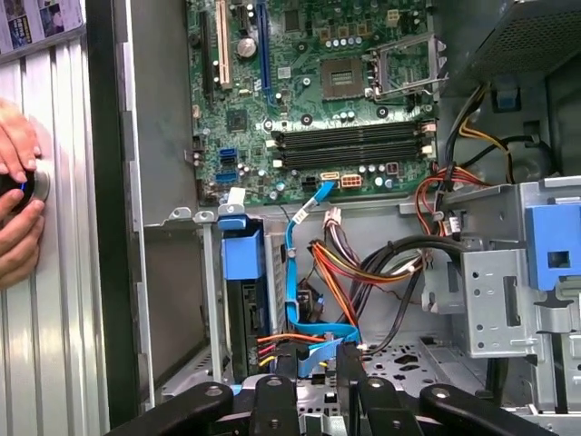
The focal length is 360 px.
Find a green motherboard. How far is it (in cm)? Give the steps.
Pixel: (311, 90)
Endpoints: (193, 103), (432, 99)
Apparent span = √((432 − 193)² + (103 − 99)²) = 239 px
Actual span ≈ 24.5 cm
Distance from the camera = focal length × actual span / apparent span = 360 × 24.5 / 239 = 36.9 cm
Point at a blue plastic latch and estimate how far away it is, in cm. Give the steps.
Pixel: (554, 224)
Endpoints: (552, 205), (555, 284)
Apparent span = √((555 − 552)² + (284 − 205)²) = 79 px
Actual span ≈ 4.3 cm
Distance from the camera = focal length × actual span / apparent span = 360 × 4.3 / 79 = 19.6 cm
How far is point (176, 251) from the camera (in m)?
0.329
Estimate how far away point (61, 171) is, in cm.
41.8
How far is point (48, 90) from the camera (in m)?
0.421
